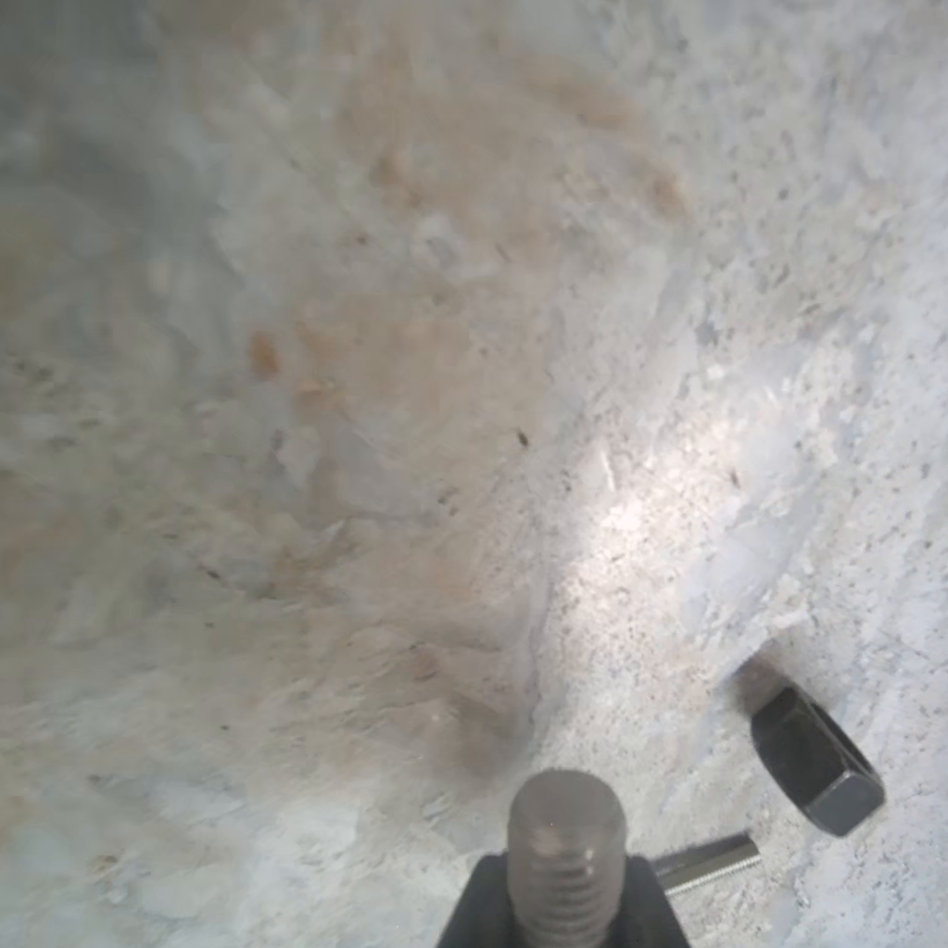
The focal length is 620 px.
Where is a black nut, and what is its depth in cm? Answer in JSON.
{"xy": [815, 759], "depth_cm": 10.5}
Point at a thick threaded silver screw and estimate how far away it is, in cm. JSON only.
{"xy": [565, 852], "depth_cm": 8.3}
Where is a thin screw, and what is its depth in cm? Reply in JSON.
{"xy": [709, 864], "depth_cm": 13.2}
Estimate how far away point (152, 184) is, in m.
0.068
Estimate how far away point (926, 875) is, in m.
0.149
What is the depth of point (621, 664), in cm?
10.6
